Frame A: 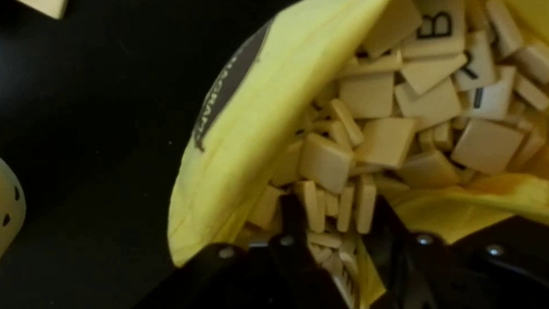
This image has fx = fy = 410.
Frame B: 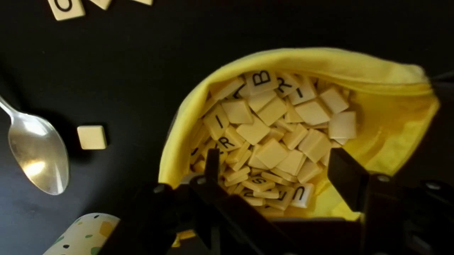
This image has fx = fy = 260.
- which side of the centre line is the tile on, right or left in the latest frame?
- right
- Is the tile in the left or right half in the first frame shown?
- right
